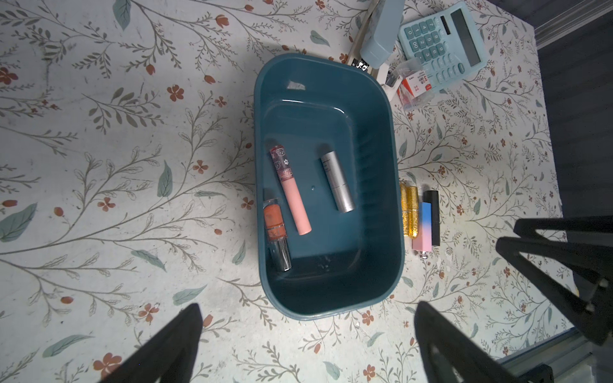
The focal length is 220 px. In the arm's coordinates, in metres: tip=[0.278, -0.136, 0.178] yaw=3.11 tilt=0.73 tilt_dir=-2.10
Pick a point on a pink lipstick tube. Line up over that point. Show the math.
Pink lipstick tube: at (277, 152)
Where the gripper would land: (262, 272)
Error right in the image ≈ 0.023 m
Error up in the image ≈ 0.116 m
Image right, in the arm's axes = (cos(yaw), sin(yaw)) = (cos(3.11), sin(3.11)) = (-1.000, 0.032)
Image up, in the arm's axes = (-sin(yaw), cos(yaw)) = (-0.032, -1.000)
Move = error right · image right + error up · image up = 0.023 · (-1.000, 0.032) + 0.116 · (-0.032, -1.000) = (-0.027, -0.115) m
Goal = tip + move = (0.278, -0.136) + (-0.027, -0.115) = (0.251, -0.251) m
Length of the move = √((-0.027)² + (-0.115)²) = 0.118 m
Lined up before moving (within 0.02 m)? 0.118 ≥ 0.02, so no
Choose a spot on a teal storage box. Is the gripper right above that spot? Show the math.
Teal storage box: at (322, 105)
Where the gripper would land: (262, 272)
Error right in the image ≈ 0.087 m
Error up in the image ≈ 0.189 m
Image right, in the arm's axes = (cos(yaw), sin(yaw)) = (cos(3.11), sin(3.11)) = (-1.000, 0.032)
Image up, in the arm's axes = (-sin(yaw), cos(yaw)) = (-0.032, -1.000)
Move = error right · image right + error up · image up = 0.087 · (-1.000, 0.032) + 0.189 · (-0.032, -1.000) = (-0.093, -0.186) m
Goal = tip + move = (0.278, -0.136) + (-0.093, -0.186) = (0.185, -0.322) m
Length of the move = √((-0.093)² + (-0.186)²) = 0.208 m
Lined up (within 0.02 m)? 0.208 ≥ 0.02, so no
